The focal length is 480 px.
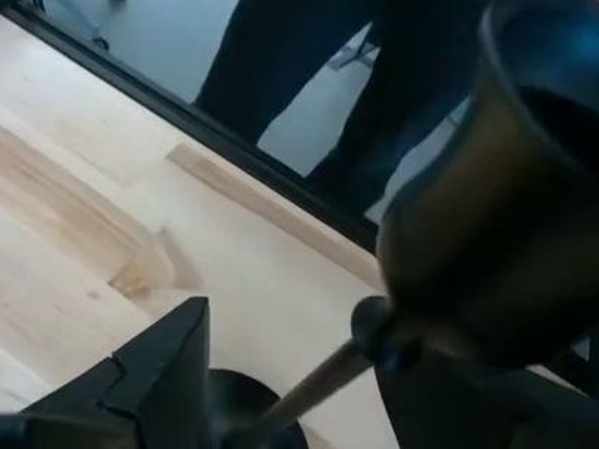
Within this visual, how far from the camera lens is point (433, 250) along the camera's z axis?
2.81 inches

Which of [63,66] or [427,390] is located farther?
[63,66]

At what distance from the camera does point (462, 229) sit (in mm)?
68

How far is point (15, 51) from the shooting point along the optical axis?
266mm

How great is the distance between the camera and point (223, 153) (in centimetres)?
27.1

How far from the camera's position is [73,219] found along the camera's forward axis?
0.715 ft

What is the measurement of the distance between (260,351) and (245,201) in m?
0.09

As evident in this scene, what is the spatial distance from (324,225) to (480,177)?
0.20 metres

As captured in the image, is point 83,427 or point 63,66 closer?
point 83,427

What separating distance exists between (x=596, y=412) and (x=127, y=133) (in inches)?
9.86

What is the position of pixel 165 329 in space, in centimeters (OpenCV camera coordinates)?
(-2.4, 1.9, 8.5)

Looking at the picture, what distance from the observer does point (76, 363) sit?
18.2cm

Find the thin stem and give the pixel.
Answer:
(318, 385)

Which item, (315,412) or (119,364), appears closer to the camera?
(119,364)

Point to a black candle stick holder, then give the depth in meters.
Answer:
(541,216), 0.062 meters

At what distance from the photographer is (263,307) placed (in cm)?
23.1

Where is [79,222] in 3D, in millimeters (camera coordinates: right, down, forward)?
(-105, -1, 219)

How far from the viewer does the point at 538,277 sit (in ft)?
0.22

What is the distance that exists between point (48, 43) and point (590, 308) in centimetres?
30.8
